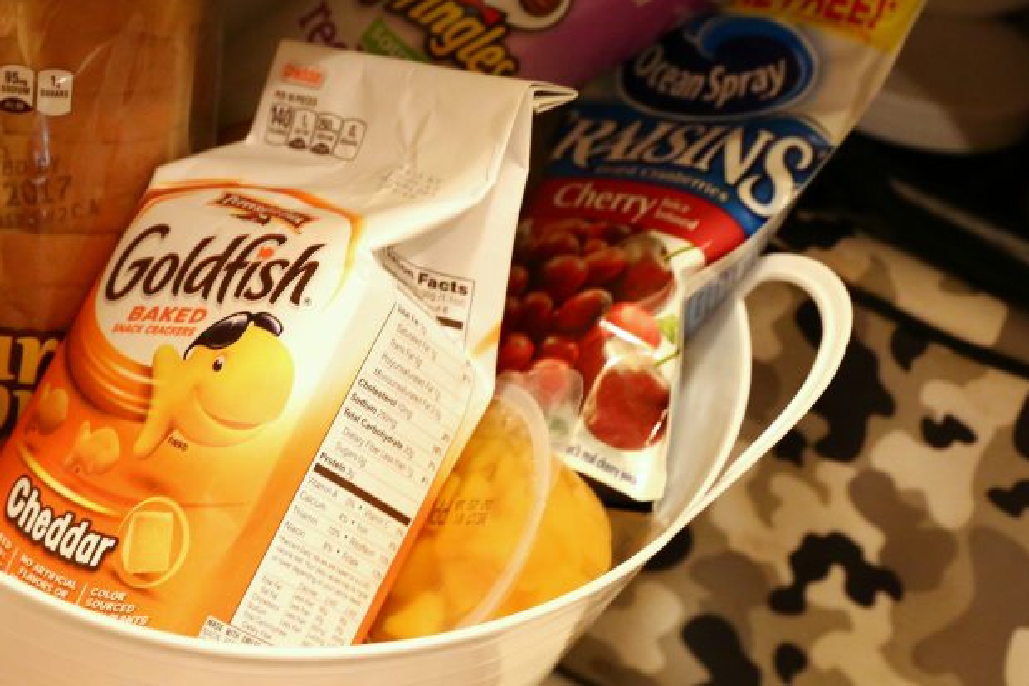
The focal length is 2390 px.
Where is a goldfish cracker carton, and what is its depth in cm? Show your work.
Pixel: (277, 357)
Edges: (98, 608), (475, 77)
Size in the image = sqrt((475 - 98)^2 + (608 - 77)^2) = 651 px
Physical size: about 20.8 cm
Depth = focal length * physical size / size in the image = 2390 * 20.8 / 651 = 76.4 cm
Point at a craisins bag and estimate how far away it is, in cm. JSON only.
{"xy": [684, 196], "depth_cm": 87.8}
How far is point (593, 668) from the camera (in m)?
0.956
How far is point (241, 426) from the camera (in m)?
0.742
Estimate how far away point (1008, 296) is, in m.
0.858
